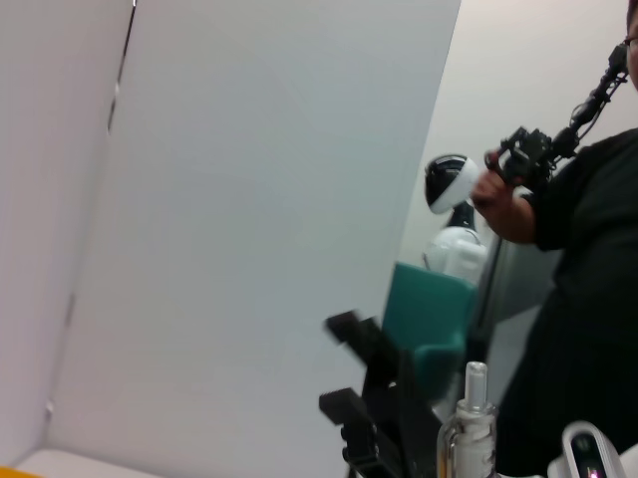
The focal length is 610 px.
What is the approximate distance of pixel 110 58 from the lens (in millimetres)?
724

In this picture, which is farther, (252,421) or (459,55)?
(459,55)

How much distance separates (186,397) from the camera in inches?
32.01

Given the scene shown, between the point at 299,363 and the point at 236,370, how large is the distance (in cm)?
8.4

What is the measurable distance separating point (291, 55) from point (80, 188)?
308 mm

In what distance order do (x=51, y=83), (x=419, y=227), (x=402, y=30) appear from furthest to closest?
1. (x=419, y=227)
2. (x=402, y=30)
3. (x=51, y=83)

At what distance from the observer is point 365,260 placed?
78.7cm

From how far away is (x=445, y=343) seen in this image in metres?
1.615

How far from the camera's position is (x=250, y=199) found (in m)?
0.783

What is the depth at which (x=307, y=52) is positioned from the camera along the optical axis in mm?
757

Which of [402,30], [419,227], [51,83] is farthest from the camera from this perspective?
[419,227]

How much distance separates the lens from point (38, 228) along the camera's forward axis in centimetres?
67.9

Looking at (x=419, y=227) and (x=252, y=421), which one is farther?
(x=419, y=227)

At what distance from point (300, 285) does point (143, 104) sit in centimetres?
30.7

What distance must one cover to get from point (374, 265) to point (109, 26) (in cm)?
42.7

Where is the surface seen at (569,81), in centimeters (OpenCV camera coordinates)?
(91.2, -56.9, 216.9)

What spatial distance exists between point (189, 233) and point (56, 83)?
0.248m

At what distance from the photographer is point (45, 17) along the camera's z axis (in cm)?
57.0

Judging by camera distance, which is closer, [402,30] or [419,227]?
[402,30]

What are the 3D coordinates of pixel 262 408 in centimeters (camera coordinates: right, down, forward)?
(-6.5, 22.3, 81.0)

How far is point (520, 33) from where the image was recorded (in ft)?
7.120

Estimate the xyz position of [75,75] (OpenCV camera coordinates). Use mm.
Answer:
(-254, -179, 658)

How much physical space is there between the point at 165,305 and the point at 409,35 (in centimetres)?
46.3
